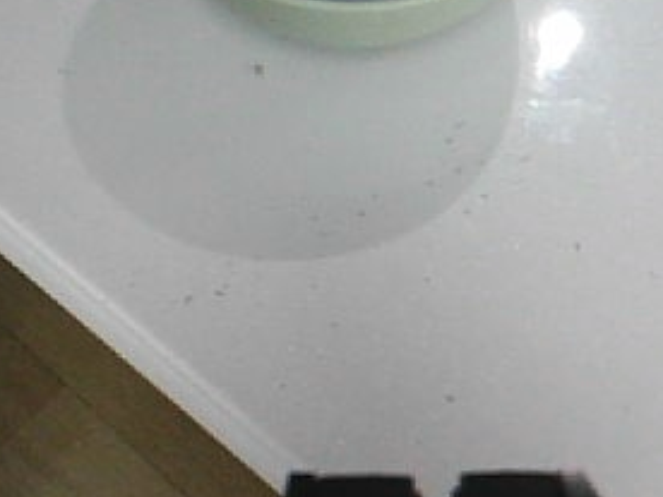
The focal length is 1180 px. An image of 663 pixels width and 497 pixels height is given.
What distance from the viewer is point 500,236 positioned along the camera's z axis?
35.4cm

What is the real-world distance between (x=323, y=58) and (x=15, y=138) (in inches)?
3.83

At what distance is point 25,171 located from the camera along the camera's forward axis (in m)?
0.363

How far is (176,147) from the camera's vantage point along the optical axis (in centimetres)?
36.6

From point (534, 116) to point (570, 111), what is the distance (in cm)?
1.2

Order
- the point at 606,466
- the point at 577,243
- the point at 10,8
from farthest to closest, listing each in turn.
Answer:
1. the point at 10,8
2. the point at 577,243
3. the point at 606,466

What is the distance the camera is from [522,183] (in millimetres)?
361

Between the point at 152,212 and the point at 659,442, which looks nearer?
the point at 659,442

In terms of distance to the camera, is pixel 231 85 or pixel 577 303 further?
pixel 231 85

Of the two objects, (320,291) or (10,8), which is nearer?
(320,291)

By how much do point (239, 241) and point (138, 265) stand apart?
3.0 centimetres

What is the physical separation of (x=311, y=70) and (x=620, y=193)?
0.105 meters

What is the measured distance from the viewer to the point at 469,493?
10.9 centimetres

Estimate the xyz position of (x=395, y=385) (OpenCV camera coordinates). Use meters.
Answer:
(0.018, 0.039, 0.338)

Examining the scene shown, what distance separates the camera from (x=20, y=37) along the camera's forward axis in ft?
1.248

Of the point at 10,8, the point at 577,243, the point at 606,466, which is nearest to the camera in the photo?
the point at 606,466

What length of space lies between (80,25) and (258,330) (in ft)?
0.385

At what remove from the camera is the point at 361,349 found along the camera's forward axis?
34.2cm

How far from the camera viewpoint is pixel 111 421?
3.837 feet

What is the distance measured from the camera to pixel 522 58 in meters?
0.378

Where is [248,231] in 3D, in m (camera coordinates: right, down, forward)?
(-0.025, -0.005, 0.355)

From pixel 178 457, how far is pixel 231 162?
83.1cm

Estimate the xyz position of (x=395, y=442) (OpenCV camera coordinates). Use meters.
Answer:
(0.018, 0.055, 0.331)
